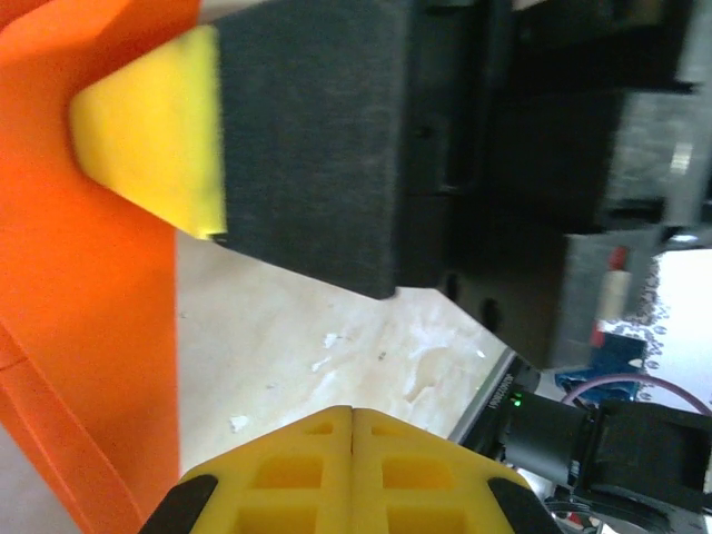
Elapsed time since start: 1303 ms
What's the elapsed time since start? The elapsed time since start is 1303 ms.
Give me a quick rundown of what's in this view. A yellow gripper pokes in from the bottom edge, and a large dark block-like part with a yellow tip fills much of the top. Bright orange material runs down the left side over a pale, scuffed surface. On the right there's black and grey hardware with some cabling and a small green light.
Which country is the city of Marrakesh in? Marrakesh is in Morocco.
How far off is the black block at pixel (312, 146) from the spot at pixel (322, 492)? 5.3 cm.
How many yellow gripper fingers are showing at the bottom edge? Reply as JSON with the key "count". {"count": 2}
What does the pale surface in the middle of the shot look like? It's a cream-coloured, worn-looking surface with scuffs and small chipped white patches.
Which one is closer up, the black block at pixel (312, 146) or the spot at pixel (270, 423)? The black block at pixel (312, 146).
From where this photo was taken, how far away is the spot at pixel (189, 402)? 12.7 cm.
